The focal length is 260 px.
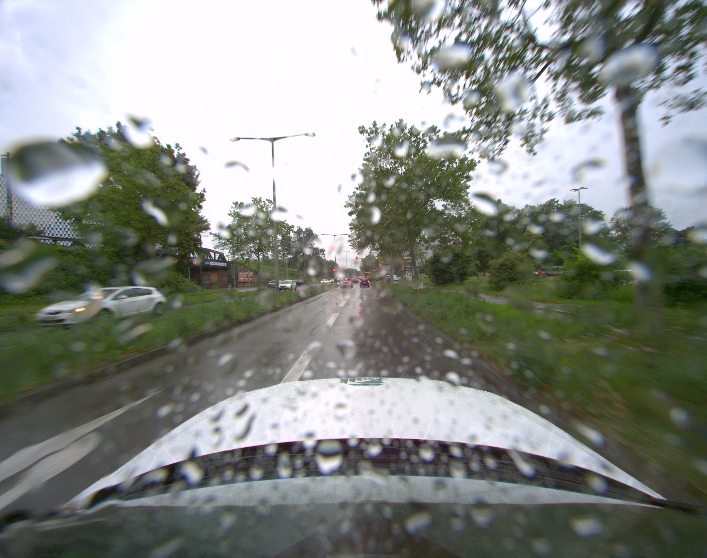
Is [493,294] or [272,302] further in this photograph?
[493,294]

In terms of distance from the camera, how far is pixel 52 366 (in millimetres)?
3931

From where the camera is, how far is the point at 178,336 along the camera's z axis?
6.18m

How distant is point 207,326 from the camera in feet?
23.8

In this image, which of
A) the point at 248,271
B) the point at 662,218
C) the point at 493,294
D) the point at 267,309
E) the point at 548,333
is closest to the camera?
the point at 548,333

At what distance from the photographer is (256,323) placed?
363 inches

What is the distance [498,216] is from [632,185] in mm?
70095

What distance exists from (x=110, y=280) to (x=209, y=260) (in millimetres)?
34414

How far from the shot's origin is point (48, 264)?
24857 mm

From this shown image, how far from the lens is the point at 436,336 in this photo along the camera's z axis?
678 cm

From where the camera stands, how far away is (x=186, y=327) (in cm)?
652

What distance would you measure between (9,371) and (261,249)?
34524 millimetres

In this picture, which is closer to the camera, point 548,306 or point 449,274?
point 548,306

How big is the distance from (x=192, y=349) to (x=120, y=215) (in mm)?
13802

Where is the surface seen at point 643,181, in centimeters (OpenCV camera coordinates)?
(401, -134, 372)

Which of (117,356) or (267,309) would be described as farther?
(267,309)

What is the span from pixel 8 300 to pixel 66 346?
25.1 m

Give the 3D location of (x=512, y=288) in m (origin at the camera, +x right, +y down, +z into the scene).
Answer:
(11.45, 0.84, 19.63)

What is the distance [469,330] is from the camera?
5.36 m

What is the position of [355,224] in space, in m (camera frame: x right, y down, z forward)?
(-0.47, -6.96, 35.02)

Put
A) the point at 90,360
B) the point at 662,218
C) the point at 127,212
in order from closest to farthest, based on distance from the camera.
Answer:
1. the point at 90,360
2. the point at 127,212
3. the point at 662,218

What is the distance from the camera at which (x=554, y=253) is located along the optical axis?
584 inches

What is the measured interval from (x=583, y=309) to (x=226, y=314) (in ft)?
33.3
